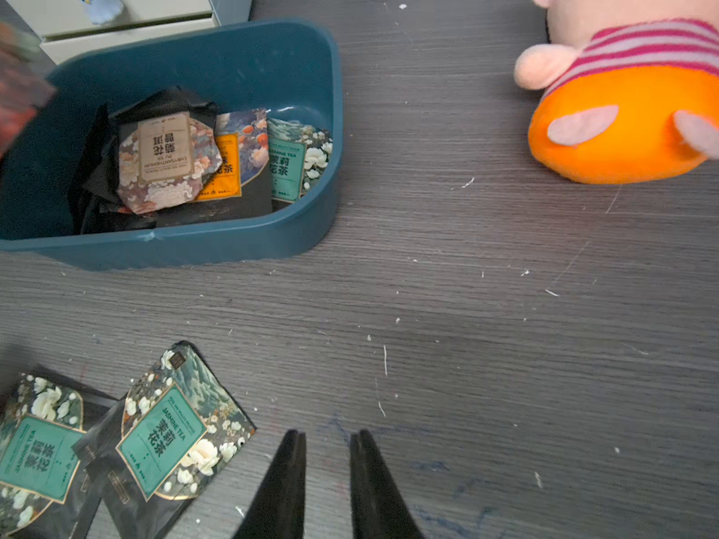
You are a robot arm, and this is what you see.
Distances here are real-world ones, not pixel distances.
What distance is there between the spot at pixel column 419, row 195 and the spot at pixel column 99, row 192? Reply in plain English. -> Close to 0.226 m.
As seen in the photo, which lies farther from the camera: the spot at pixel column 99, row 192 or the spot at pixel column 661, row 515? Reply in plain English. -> The spot at pixel column 99, row 192 lies farther out.
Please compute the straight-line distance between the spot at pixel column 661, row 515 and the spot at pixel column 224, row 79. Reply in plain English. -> I get 0.370 m.
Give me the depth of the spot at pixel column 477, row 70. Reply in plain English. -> I'd say 0.268 m.
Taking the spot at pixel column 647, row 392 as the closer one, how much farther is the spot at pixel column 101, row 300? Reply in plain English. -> Just about 0.045 m.
